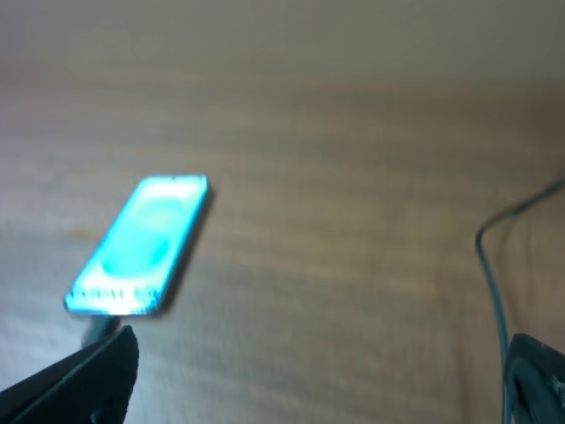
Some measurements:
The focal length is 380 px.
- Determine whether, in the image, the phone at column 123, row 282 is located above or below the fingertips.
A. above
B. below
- A
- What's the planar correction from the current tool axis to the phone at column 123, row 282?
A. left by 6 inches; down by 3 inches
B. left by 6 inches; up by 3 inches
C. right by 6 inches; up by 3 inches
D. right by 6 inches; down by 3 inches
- A
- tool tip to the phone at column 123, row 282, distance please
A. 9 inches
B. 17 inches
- A
